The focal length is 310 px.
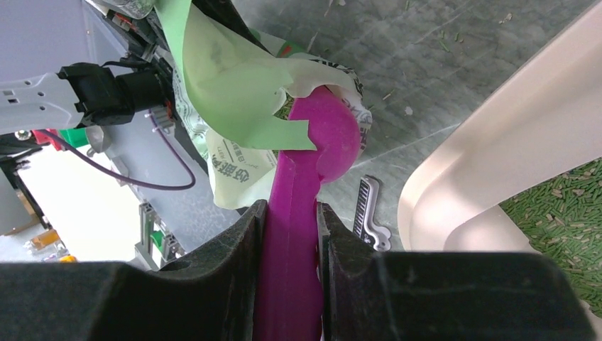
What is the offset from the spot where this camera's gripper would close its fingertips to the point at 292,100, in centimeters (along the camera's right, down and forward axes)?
(-0.3, -6.0, 3.6)

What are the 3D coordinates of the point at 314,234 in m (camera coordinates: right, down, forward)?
(0.003, 0.025, 0.119)

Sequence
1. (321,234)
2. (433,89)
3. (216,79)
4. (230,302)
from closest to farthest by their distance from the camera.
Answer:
(230,302) → (321,234) → (216,79) → (433,89)

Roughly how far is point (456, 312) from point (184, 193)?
70.4 centimetres

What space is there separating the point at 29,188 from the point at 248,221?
3.266 meters

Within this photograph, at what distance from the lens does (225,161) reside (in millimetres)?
201

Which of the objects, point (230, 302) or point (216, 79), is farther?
point (216, 79)

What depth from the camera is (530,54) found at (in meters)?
0.198

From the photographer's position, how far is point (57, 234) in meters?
2.420

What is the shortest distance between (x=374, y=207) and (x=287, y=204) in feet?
0.720

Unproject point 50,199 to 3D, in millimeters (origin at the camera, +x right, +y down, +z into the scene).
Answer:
(-2076, 250, 2463)

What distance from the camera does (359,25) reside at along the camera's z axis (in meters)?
0.266

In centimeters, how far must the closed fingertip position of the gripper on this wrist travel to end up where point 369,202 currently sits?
19.4

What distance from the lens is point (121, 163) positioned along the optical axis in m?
0.889

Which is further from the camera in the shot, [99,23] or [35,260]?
[35,260]

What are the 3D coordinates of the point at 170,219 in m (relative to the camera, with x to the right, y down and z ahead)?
(-0.358, 0.134, 0.809)

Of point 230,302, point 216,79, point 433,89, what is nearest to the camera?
point 230,302

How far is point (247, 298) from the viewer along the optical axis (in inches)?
3.52

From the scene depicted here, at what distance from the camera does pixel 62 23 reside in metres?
0.629

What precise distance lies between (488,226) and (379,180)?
0.486ft

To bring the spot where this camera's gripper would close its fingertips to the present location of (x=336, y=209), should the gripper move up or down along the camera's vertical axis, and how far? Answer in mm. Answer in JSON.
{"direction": "down", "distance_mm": 30}

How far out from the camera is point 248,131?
0.571 ft

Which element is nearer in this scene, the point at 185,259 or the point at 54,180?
the point at 185,259

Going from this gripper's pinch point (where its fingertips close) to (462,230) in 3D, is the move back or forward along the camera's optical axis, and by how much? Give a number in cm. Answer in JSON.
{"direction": "forward", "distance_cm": 2.7}

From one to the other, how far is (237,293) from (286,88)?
0.131 meters

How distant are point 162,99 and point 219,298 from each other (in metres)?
0.529

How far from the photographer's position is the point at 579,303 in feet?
0.104
